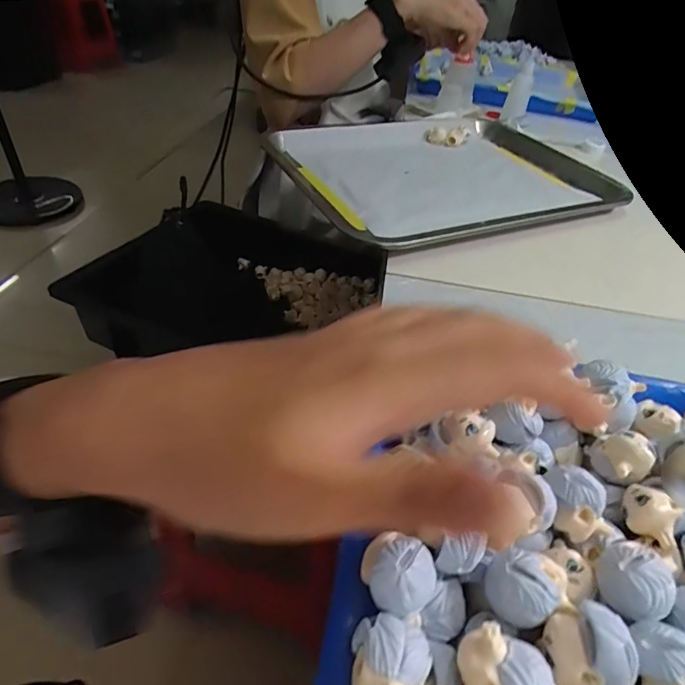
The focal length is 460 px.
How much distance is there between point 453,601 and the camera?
16.0cm

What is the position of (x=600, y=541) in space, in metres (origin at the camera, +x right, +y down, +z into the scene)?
(0.102, 0.079, 0.182)

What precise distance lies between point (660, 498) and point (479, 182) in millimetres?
404

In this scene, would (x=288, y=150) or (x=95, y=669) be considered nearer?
(x=288, y=150)

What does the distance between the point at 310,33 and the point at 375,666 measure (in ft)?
2.321

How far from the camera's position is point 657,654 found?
0.451ft

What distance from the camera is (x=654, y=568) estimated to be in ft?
0.511

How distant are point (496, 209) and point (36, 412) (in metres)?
0.460

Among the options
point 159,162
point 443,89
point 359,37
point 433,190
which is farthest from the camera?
point 159,162

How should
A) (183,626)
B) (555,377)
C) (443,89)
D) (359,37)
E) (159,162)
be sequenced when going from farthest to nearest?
(159,162)
(183,626)
(443,89)
(359,37)
(555,377)

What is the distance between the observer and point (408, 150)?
1.852ft

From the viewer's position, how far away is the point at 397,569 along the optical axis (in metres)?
0.146

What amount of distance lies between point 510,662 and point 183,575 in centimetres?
71.4

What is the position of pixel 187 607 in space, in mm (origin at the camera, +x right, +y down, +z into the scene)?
(-244, 418, 725)

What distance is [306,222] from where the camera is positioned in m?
0.781

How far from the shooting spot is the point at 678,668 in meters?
0.135

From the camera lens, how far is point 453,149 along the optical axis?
582mm

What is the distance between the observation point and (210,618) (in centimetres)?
72.5

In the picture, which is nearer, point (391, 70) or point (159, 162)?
point (391, 70)

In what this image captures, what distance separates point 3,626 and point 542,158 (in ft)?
3.192

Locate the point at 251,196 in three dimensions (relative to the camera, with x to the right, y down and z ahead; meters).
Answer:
(-0.162, -0.259, 0.815)

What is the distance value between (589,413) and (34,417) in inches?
7.03

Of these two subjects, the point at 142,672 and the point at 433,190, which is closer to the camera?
the point at 433,190
